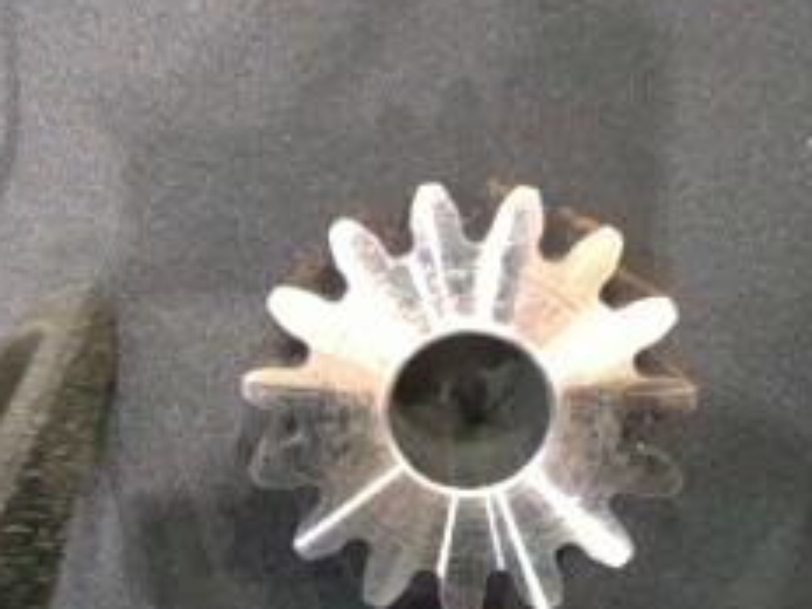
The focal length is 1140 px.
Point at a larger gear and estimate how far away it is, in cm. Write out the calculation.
Pixel: (463, 400)
Opposite edges: (434, 571), (506, 197)
Size in the image = √((506 − 434)² + (571 − 197)²) = 381 px
Actual size ≈ 3.5 cm
Depth = focal length × actual size ÷ size in the image = 1140 × 3.5 ÷ 381 = 10.5 cm
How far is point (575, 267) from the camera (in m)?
0.10
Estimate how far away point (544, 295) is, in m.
0.10
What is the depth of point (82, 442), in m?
0.12
